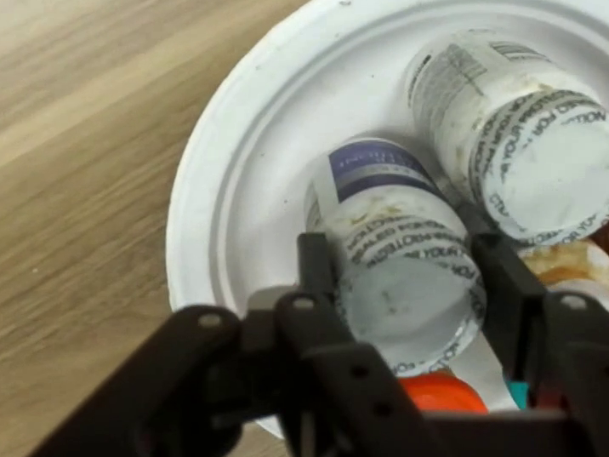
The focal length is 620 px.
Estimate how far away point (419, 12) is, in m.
0.21
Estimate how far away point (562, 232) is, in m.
0.17
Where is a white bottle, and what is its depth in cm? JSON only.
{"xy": [537, 152], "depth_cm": 15.7}
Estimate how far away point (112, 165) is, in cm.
23.9
